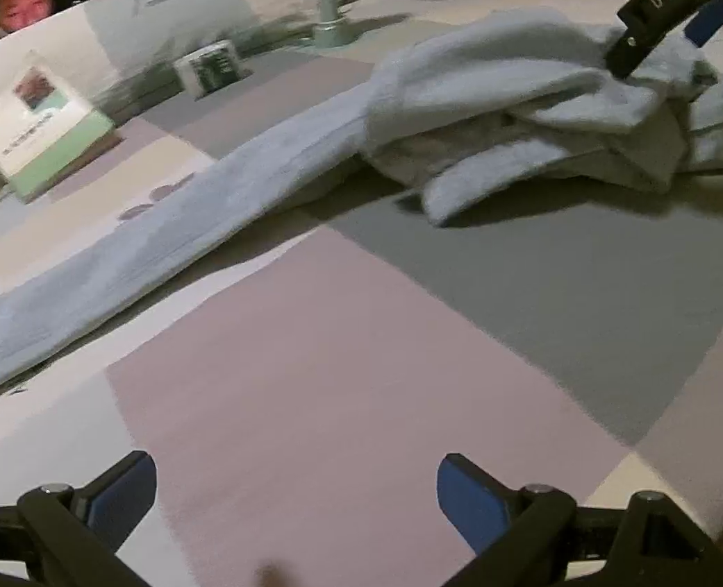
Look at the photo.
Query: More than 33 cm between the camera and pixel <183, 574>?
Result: Nope
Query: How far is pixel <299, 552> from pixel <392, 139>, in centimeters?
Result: Around 23 cm.
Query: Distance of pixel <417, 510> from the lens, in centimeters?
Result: It's about 18 cm away.
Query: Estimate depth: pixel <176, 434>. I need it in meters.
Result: It's about 0.24 m away.
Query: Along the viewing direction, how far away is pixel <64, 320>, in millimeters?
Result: 314 mm from the camera.
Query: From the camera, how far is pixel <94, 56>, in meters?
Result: Depth: 0.67 m.
